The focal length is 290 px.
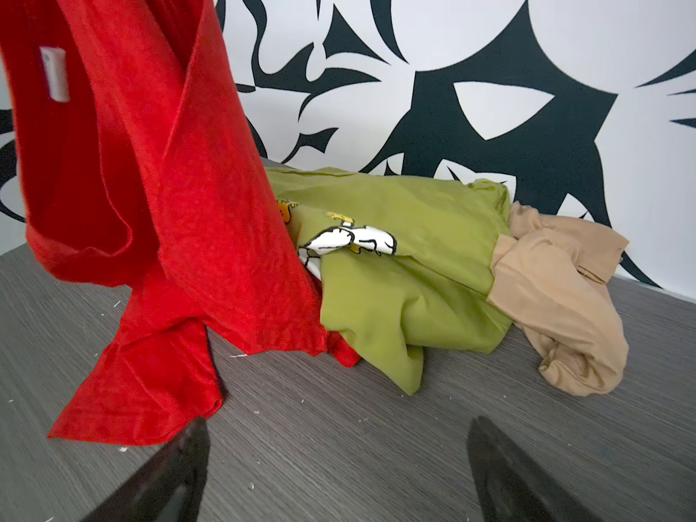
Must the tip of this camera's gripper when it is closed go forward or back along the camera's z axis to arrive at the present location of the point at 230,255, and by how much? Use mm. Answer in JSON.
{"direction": "forward", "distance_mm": 94}

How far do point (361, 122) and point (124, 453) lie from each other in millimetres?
503

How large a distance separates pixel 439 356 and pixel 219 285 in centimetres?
22.4

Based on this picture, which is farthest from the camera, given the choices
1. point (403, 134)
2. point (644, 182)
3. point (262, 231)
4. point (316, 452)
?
point (403, 134)

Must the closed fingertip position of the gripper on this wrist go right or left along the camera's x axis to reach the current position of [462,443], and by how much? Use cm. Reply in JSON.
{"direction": "right", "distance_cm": 9.9}

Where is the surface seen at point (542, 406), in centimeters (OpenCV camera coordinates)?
(17.6, 12.4, 26.8)

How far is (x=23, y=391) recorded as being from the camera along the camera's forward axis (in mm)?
286

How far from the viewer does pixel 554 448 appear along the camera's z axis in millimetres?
244

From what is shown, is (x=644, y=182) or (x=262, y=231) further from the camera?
(x=644, y=182)

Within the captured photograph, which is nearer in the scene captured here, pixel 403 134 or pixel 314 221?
pixel 314 221

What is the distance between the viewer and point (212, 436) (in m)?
0.255

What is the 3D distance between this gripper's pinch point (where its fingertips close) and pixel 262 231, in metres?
0.130

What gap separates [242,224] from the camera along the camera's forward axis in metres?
0.180

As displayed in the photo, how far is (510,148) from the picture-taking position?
1.318 ft

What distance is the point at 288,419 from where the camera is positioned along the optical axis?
264 mm

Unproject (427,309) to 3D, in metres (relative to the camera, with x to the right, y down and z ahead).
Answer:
(0.070, 0.041, 0.258)

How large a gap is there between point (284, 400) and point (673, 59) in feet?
1.582

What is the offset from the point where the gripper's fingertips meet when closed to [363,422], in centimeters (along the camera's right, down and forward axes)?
(1.6, 8.4, 16.6)

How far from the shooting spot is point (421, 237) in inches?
12.57

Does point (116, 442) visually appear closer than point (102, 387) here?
Yes

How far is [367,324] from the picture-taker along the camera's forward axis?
0.237 meters

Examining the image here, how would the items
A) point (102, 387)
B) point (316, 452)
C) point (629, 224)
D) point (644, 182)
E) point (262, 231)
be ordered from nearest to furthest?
point (262, 231), point (316, 452), point (102, 387), point (644, 182), point (629, 224)

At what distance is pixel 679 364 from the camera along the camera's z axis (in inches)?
11.58

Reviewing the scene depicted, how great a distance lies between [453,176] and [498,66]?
0.142 m

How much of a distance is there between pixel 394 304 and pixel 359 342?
0.041m

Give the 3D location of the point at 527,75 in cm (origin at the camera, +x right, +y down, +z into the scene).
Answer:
(21.3, -20.5, 35.2)

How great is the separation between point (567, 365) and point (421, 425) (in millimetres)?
141
